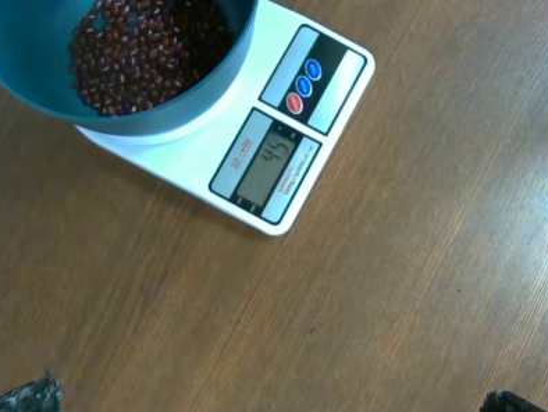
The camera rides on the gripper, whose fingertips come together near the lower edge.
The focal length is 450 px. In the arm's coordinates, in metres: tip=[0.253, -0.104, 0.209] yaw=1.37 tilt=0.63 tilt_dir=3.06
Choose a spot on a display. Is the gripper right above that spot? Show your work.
Display: at (276, 151)
Spot straight below the gripper: (304, 355)
Offset right in the picture ≈ -0.019 m
Offset up in the picture ≈ 0.140 m
Picture right, in the arm's axes = (cos(yaw), sin(yaw)) = (cos(1.37), sin(1.37)) = (0.199, 0.980)
Picture up, in the arm's axes = (-sin(yaw), cos(yaw)) = (-0.980, 0.199)
Move = offset right * picture right + offset up * picture up = -0.019 * (0.199, 0.980) + 0.140 * (-0.980, 0.199) = (-0.141, 0.009) m
Target = tip + move = (0.253, -0.104) + (-0.141, 0.009) = (0.112, -0.095) m
Distance to move = sqrt((-0.141)^2 + 0.009^2) = 0.141 m
Lined up (within 0.02 m)? 0.141 >= 0.02, so no
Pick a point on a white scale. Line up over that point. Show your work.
White scale: at (310, 132)
Spot straight below the gripper: (304, 355)
Offset right in the picture ≈ 0.004 m
Offset up in the picture ≈ 0.155 m
Picture right, in the arm's axes = (cos(yaw), sin(yaw)) = (cos(1.37), sin(1.37)) = (0.199, 0.980)
Picture up, in the arm's axes = (-sin(yaw), cos(yaw)) = (-0.980, 0.199)
Move = offset right * picture right + offset up * picture up = 0.004 * (0.199, 0.980) + 0.155 * (-0.980, 0.199) = (-0.151, 0.035) m
Target = tip + move = (0.253, -0.104) + (-0.151, 0.035) = (0.102, -0.069) m
Distance to move = sqrt((-0.151)^2 + 0.035^2) = 0.155 m
Lined up to begin with (within 0.02 m)? 0.155 >= 0.02, so no
